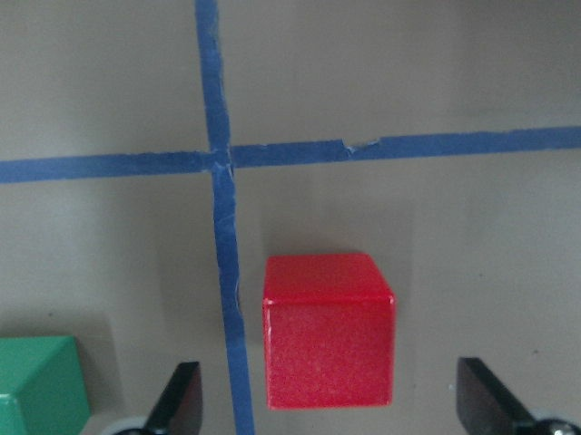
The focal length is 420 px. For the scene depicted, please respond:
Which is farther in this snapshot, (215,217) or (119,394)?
(119,394)

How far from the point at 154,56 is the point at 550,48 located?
16.6cm

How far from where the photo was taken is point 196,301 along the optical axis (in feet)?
0.665

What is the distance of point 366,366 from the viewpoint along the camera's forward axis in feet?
0.520

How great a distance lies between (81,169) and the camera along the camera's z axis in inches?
7.29

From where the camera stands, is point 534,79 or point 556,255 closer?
point 534,79

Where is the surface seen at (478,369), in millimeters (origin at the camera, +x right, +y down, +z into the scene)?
(59, 48, 134)

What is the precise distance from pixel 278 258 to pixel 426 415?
11.9 centimetres

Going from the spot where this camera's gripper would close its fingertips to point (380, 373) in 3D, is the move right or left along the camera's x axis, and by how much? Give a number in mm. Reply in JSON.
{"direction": "right", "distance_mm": 21}

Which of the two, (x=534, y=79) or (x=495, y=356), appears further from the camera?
(x=495, y=356)

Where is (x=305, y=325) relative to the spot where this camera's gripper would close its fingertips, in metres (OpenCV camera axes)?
(-0.008, -0.018, -0.006)

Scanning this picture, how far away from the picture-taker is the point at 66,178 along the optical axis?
0.186 m

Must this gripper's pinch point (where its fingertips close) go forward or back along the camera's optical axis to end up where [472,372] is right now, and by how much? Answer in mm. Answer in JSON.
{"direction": "back", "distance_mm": 28}

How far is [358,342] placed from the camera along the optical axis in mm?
156

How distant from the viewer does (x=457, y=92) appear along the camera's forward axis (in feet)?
0.595

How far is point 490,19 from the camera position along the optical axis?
0.174 m

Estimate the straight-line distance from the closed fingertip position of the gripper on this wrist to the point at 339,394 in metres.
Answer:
0.011

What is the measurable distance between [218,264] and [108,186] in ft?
0.197

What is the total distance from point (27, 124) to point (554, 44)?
22.7 cm

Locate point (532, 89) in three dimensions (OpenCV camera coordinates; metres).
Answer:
(0.104, -0.056, 0.182)

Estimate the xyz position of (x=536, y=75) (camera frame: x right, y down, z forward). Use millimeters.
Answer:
(105, -62, 180)

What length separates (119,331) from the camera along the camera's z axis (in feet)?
0.674

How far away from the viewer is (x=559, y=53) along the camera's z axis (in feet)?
0.585

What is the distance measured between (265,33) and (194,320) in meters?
0.135

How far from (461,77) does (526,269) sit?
0.319ft
